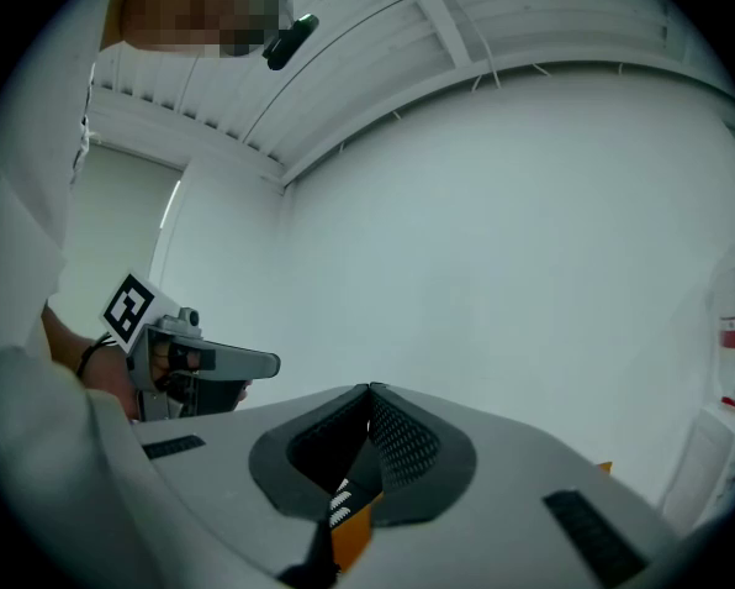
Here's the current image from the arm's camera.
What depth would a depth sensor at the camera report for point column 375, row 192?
1.128 m.
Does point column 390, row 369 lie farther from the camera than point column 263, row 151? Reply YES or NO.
NO.
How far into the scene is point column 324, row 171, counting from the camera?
1.575 m.
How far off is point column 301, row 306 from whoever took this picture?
1.383 m.
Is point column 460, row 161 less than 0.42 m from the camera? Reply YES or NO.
NO.
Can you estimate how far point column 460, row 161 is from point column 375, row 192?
0.553 m.
